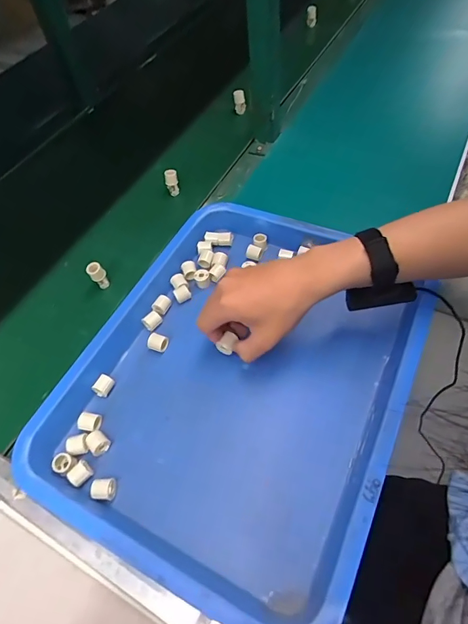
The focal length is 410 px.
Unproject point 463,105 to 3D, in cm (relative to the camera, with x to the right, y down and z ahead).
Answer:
(63.7, -57.6, 112.2)

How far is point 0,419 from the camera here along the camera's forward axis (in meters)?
0.639

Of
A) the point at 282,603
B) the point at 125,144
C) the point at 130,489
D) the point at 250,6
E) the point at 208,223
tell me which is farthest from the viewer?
the point at 125,144

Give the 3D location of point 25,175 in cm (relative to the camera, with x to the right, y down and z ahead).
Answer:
(-50.9, -33.2, 98.4)

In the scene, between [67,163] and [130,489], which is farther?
[67,163]

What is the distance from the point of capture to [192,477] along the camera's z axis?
43.6cm

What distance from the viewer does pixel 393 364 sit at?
0.458 meters

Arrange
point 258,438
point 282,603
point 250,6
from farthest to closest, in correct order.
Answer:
point 250,6, point 258,438, point 282,603

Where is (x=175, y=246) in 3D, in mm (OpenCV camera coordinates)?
(-82, -92, 568)

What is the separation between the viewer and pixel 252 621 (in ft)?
1.072

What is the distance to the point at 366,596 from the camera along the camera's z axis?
0.533m

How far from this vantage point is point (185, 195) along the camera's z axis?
29.06 inches

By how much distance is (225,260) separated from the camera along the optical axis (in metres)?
0.558

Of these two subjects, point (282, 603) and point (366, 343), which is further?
point (366, 343)

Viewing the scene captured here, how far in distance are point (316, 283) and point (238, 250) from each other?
21.3cm

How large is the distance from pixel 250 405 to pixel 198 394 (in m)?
0.061

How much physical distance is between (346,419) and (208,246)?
0.293 metres

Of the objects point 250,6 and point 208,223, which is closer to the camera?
point 208,223

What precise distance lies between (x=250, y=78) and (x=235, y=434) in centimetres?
100.1

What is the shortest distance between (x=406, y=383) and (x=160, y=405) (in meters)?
0.271

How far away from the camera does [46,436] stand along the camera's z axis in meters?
0.428

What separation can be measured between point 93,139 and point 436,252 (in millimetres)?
825

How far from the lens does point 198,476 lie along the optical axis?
43.7cm
